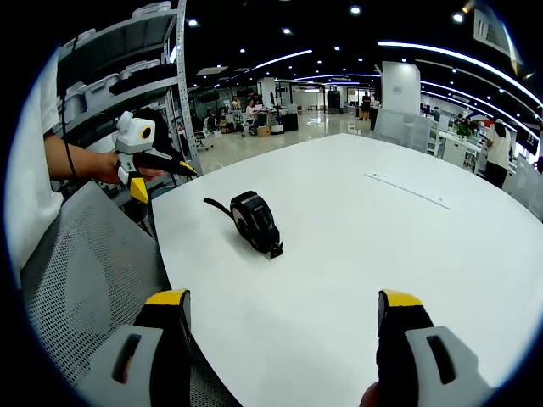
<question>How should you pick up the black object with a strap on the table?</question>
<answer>Grip its body firmly, not the strap.</answer>
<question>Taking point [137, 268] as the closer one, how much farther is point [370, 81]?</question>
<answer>The depth offset of point [370, 81] relative to point [137, 268] is 4319mm.</answer>
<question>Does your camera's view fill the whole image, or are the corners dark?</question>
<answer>The corners are dark, as in a fisheye view.</answer>
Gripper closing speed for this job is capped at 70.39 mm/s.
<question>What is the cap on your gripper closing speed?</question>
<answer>My gripper closing speed is capped at 70.39 mm/s.</answer>
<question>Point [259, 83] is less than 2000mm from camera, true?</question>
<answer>no</answer>
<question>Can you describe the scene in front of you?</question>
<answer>A white table holds a black tape measure and a thin, pale strip, with your two yellow-tipped gripper fingers at the bottom of the view. On the left, someone's hand holds another gripper device near metal shelving. Behind the table is a large open office with people and bright ceiling lights.</answer>
